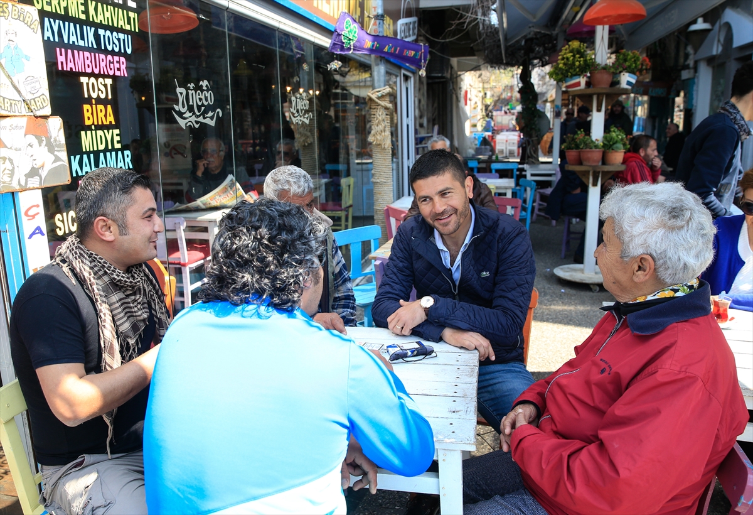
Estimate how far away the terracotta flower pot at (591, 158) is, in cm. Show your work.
Edges: (580, 155), (602, 155)
Actual size: about 23.2 cm
Apparent size = 602 - 580 = 22 px
Focal length: about 540 px
Distance = focal length * actual size / apparent size = 540 * 23.2 / 22 = 569.5 cm
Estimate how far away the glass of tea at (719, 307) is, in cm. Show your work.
Edges: (719, 296), (719, 323)
Actual size: about 11.9 cm
Apparent size = 323 - 296 = 27 px
Distance = focal length * actual size / apparent size = 540 * 11.9 / 27 = 238.0 cm
